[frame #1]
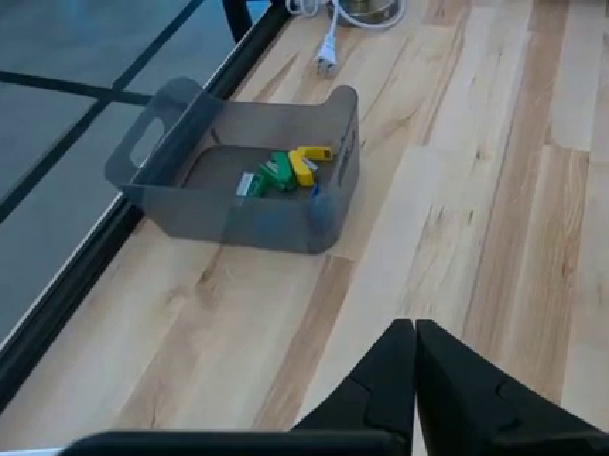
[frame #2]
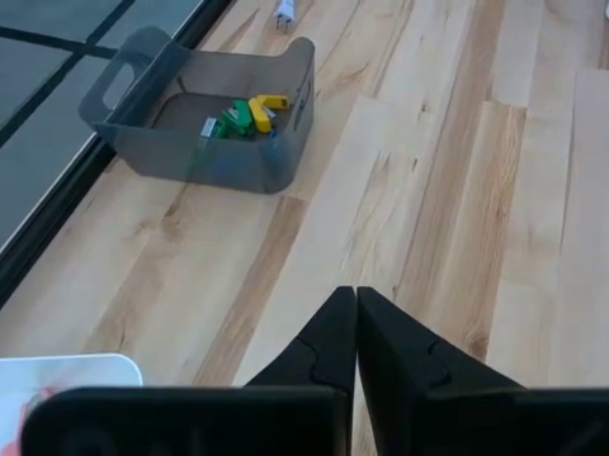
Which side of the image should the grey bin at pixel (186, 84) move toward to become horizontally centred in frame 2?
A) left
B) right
B
